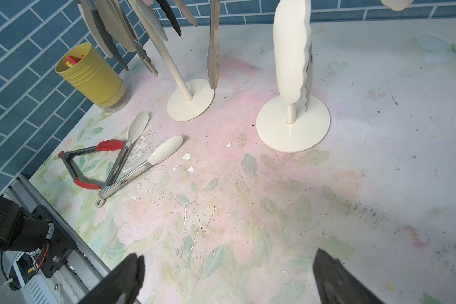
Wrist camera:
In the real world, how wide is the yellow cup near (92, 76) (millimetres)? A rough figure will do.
106
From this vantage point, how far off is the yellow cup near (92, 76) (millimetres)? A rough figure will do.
506
